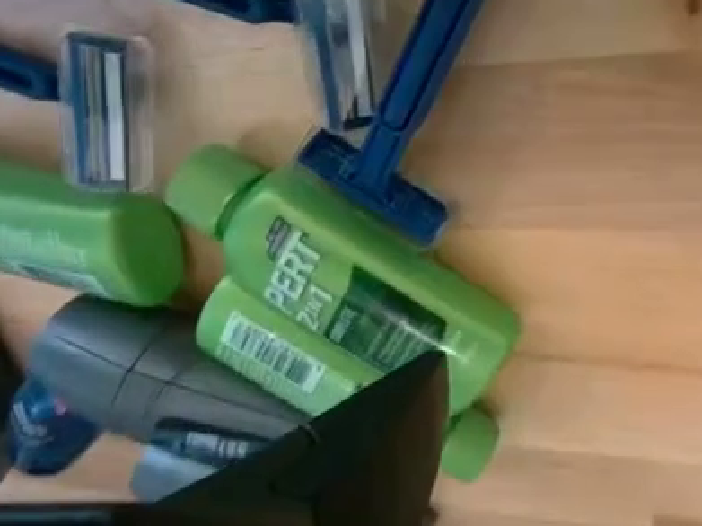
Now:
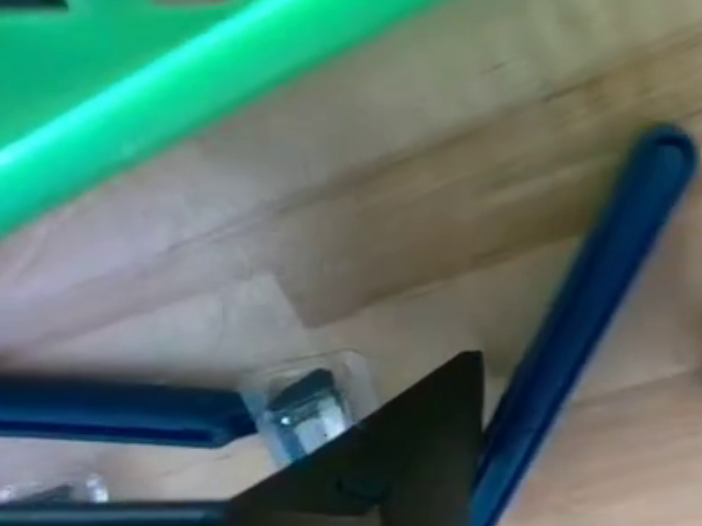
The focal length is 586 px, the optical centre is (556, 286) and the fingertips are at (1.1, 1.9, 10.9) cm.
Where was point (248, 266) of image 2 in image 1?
out of view
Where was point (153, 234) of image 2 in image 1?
out of view
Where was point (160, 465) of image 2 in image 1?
[202, 42]
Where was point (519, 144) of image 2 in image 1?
out of view
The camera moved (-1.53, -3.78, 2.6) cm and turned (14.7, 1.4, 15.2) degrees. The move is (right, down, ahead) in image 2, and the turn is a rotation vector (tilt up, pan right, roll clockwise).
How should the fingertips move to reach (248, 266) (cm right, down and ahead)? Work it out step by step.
Same point in image 1: out of view, so can't triangulate
Estimated depth ≈ 10.9 cm
Right of the camera = (x - centre x) * depth / focal length = (248 - 556) * 10.9 / 586 = -5.7 cm
Down from the camera = (y - centre y) * depth / focal length = (266 - 286) * 10.9 / 586 = -0.4 cm
Offset = (right, down, depth) - fingertips = (-5.7, -0.4, 10.9) - (1.1, 1.9, 10.9) = (-6.8, -2.3, 0.0) cm
Between the fingers? no
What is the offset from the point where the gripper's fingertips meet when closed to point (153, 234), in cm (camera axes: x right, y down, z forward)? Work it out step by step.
Same point in image 1: out of view, so can't triangulate
Estimated depth ≈ 10.8 cm
Right of the camera = (x - centre x) * depth / focal length = (153 - 556) * 10.8 / 586 = -7.4 cm
Down from the camera = (y - centre y) * depth / focal length = (234 - 286) * 10.8 / 586 = -1.0 cm
Offset = (right, down, depth) - fingertips = (-7.4, -1.0, 10.8) - (1.1, 1.9, 10.9) = (-8.5, -2.9, -0.1) cm
Between the fingers? no
